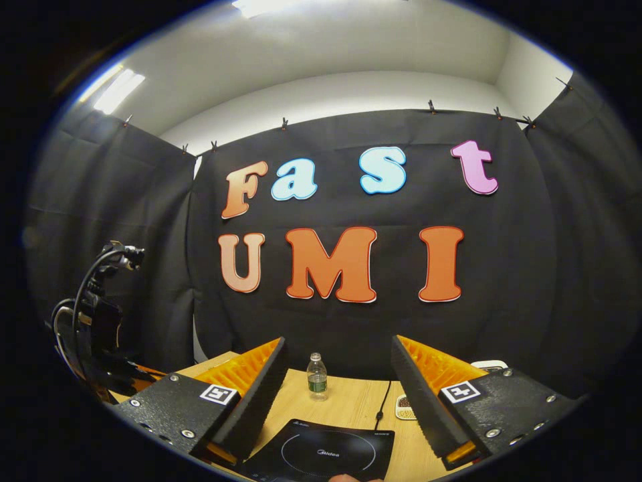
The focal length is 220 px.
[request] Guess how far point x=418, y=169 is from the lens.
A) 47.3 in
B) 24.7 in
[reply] B
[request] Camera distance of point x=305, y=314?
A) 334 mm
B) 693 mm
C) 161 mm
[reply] B
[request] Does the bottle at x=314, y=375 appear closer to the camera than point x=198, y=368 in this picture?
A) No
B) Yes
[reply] B
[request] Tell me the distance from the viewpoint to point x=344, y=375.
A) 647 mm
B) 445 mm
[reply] A
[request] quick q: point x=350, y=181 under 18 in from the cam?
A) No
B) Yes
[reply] A
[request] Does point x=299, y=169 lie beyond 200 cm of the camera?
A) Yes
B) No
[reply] B
